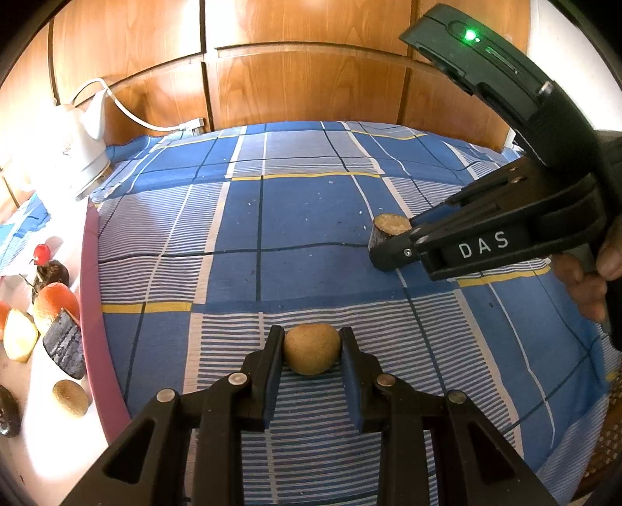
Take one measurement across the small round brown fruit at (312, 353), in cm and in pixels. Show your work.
Physical size ≈ 2.5 cm
Edges: (312, 323), (312, 376)
Size in the image = 376 - 323 = 53 px
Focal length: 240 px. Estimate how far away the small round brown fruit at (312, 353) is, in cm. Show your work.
Distance = focal length * physical size / size in the image = 240 * 2.5 / 53 = 11.3 cm
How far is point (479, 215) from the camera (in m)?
0.070
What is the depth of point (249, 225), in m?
0.185
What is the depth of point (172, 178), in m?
0.236
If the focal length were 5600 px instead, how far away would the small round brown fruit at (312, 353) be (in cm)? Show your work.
Distance = focal length * physical size / size in the image = 5600 * 2.5 / 53 = 264.2 cm
